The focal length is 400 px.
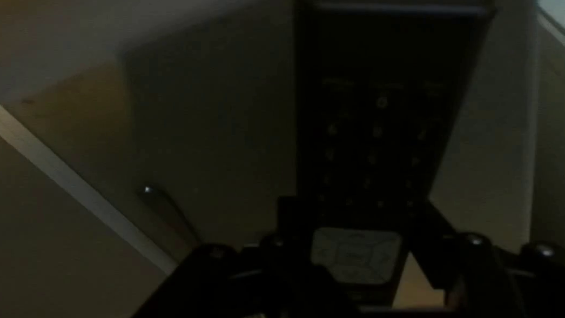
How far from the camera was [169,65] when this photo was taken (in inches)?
6.29

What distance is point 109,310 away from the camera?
27.9cm

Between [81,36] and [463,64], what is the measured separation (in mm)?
136

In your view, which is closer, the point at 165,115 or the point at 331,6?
the point at 331,6

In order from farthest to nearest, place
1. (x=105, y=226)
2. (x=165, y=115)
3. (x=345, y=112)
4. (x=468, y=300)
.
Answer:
(x=105, y=226) > (x=165, y=115) > (x=345, y=112) > (x=468, y=300)

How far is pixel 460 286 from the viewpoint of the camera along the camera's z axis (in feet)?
0.332

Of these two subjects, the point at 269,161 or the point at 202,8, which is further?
the point at 269,161

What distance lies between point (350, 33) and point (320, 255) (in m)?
0.091

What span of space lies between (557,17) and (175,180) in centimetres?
44.1

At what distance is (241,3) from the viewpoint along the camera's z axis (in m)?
0.145

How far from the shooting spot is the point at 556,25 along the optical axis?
0.422 m

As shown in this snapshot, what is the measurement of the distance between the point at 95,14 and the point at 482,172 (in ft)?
0.631

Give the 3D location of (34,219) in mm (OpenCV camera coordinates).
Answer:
(-131, 32, 209)

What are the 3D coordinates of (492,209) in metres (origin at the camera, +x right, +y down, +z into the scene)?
(0.121, 0.029, 0.227)

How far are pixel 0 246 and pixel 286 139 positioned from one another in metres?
0.176

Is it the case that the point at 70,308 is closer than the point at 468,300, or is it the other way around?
the point at 468,300

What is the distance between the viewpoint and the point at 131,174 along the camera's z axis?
20.1 centimetres

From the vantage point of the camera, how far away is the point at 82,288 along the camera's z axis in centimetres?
25.7

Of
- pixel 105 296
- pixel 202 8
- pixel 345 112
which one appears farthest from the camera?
pixel 105 296

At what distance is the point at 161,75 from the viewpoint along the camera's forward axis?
0.163 m

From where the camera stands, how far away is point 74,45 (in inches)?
6.15

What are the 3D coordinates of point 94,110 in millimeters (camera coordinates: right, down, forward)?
(-83, -21, 174)

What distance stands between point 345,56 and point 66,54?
116mm
